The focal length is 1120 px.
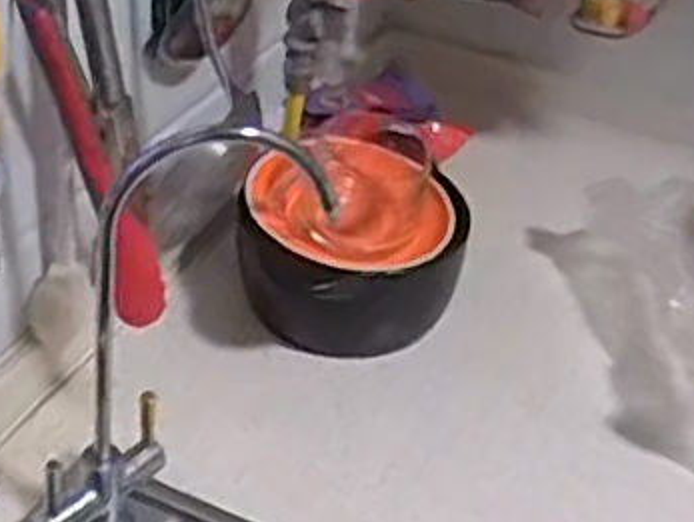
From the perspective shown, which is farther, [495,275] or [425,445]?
[495,275]

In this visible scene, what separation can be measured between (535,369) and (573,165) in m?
0.319

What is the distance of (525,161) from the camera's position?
3.653 ft

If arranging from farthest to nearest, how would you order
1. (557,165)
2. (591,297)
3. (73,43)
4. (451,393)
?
(557,165), (591,297), (451,393), (73,43)

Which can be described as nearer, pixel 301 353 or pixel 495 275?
pixel 301 353

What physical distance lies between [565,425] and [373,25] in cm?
52.7

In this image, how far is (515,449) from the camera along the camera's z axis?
2.579 ft

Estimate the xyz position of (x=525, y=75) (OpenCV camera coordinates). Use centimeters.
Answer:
(19.4, -20.2, 121.3)

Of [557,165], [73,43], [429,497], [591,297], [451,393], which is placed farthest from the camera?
[557,165]

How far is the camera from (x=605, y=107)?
1.218m

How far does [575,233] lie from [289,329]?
0.290 m

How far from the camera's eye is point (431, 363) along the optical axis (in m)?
0.847

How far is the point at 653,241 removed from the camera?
0.861 metres

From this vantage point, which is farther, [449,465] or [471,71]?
[471,71]

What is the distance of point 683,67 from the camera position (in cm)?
115.2

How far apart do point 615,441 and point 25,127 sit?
1.497ft

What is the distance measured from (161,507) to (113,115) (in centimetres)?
24.6

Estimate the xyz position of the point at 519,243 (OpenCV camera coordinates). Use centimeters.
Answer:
(15.2, -1.6, 98.7)

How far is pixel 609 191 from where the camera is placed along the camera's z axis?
3.035ft

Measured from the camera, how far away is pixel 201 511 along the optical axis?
70.7cm

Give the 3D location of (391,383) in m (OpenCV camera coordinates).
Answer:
(0.032, 0.090, 0.822)

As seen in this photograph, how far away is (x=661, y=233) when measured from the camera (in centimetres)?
85.5

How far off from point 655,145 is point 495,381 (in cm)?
42.0
